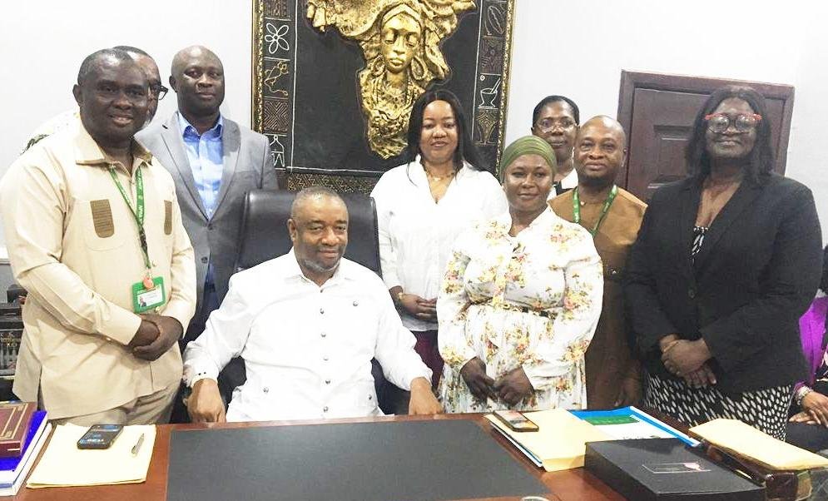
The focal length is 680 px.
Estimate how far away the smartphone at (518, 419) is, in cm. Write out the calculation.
Edges: (491, 414), (538, 430)
Real span parallel to the image plane ≈ 12.0 cm
Span in pixels = √((538 - 491)² + (430 - 414)²) = 50 px
Depth = focal length × real span / span in pixels = 680 × 12.0 / 50 = 163.2 cm
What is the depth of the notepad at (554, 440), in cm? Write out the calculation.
Edges: (484, 415), (610, 438)
Real span parallel to the image plane ≈ 29.0 cm
Span in pixels = √((610 - 484)² + (438 - 415)²) = 128 px
Depth = focal length × real span / span in pixels = 680 × 29.0 / 128 = 154.1 cm
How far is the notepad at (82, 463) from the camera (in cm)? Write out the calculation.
Edges: (41, 457), (152, 456)
Real span parallel to the image plane ≈ 21.8 cm
Span in pixels = √((152 - 41)² + (457 - 456)²) = 111 px
Depth = focal length × real span / span in pixels = 680 × 21.8 / 111 = 133.5 cm
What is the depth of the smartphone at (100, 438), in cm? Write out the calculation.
Edges: (77, 447), (123, 425)
Real span parallel to the image plane ≈ 10.8 cm
Span in pixels = √((123 - 77)² + (447 - 425)²) = 51 px
Depth = focal length × real span / span in pixels = 680 × 10.8 / 51 = 144.0 cm
